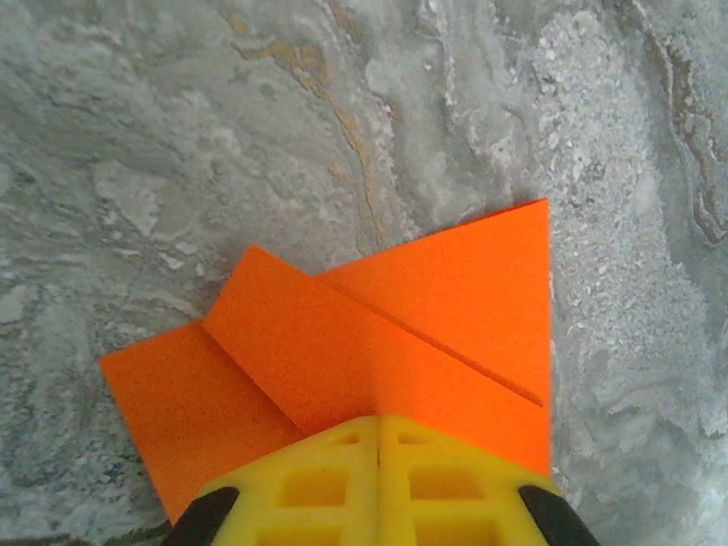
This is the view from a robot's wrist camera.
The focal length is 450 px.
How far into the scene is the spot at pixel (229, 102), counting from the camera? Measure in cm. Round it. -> About 7 cm
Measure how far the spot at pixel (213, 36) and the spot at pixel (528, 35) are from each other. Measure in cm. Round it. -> About 7 cm
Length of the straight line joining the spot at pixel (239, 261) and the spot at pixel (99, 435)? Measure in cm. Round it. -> About 3 cm
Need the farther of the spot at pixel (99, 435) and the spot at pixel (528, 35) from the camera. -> The spot at pixel (528, 35)
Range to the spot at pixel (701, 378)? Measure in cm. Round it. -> About 19 cm
